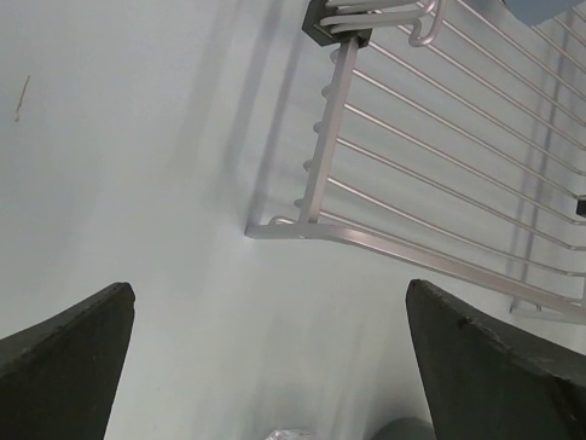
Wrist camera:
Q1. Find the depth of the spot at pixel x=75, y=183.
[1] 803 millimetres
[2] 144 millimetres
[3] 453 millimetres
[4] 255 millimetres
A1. 4

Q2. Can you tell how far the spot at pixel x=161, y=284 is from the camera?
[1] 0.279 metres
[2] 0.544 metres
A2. 1

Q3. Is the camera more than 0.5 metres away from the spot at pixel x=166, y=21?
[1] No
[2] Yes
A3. 1

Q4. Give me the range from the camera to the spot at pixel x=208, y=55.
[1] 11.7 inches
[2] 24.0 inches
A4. 1

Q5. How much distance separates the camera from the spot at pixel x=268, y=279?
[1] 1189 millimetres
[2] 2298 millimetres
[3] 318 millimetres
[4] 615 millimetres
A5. 3

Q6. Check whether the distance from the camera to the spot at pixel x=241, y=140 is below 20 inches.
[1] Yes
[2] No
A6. 1

